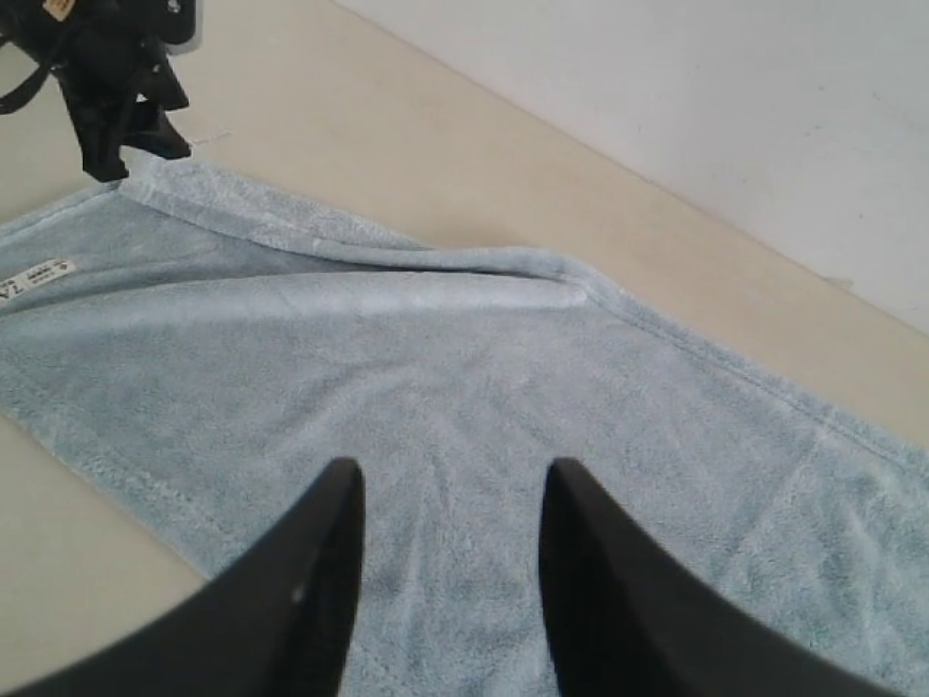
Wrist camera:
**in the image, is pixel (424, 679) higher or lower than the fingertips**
Lower

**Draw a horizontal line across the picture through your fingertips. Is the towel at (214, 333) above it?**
Yes

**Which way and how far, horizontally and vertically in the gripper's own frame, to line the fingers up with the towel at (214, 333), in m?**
Left: 0.168 metres, then down: 0.113 metres

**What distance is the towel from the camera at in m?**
0.501 metres

